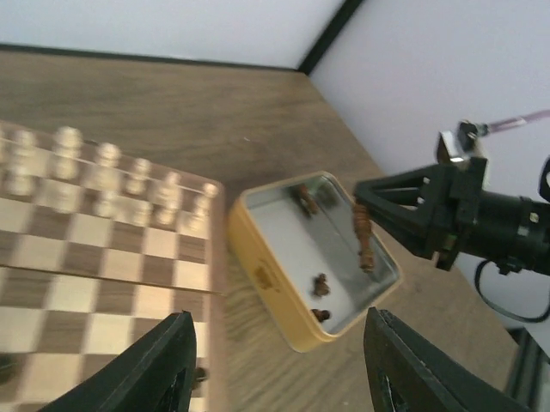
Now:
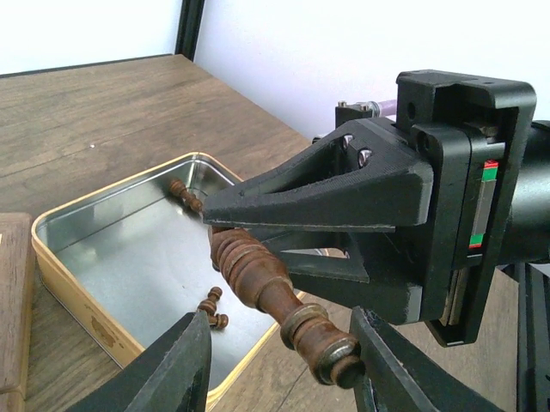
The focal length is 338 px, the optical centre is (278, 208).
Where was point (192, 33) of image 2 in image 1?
[318, 58]
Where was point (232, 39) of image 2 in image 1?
[350, 75]
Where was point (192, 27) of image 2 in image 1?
[320, 54]
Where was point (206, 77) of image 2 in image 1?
[321, 100]
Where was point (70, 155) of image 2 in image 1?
[233, 143]
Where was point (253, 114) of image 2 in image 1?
[351, 144]
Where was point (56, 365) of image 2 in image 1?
[229, 288]
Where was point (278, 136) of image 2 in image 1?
[366, 168]
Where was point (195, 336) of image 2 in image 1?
on the gripper
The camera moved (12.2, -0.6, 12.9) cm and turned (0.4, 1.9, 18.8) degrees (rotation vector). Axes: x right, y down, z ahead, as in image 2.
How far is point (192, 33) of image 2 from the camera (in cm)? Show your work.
Match in image 1: (318, 58)
Lens distortion: small
Corrected for the turn = (318, 58) rotated by (-0.4, -1.9, -18.8) degrees = (257, 58)
Disparity in x = 257 − 192 = 65 px
Pixels from centre = 257 − 278 = -21 px
Depth = (focal length × move right − pixels from centre × move ahead) / disparity = (338 × 12.2 − (-21) × 12.9) / 65 = (4123.6 − (-270.9)) / 65 = 4394.5 / 65 = 67.6 cm
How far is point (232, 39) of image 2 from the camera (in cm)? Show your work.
Match in image 1: (350, 75)
Lens distortion: small
Corrected for the turn = (350, 75) rotated by (-0.4, -1.9, -18.8) degrees = (293, 64)
Disparity in x = 293 − 232 = 61 px
Pixels from centre = 293 − 278 = 15 px
Depth = (focal length × move right − pixels from centre × move ahead) / disparity = (338 × 12.2 − 15 × 12.9) / 61 = (4123.6 − 193.5) / 61 = 3930.1 / 61 = 64.4 cm
